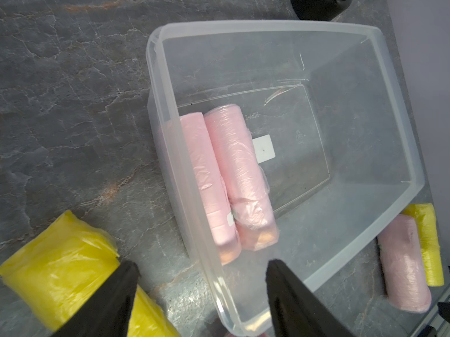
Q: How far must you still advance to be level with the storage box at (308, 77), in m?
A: 0.267 meters along the approach axis.
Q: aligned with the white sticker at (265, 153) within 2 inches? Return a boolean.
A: False
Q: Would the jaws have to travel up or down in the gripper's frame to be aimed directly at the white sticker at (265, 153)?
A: It's down in the gripper's frame.
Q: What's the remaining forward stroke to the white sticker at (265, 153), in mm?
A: 176 millimeters forward.
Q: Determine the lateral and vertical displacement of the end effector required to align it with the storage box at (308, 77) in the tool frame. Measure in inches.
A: It's 6.8 inches right and 2.3 inches up.
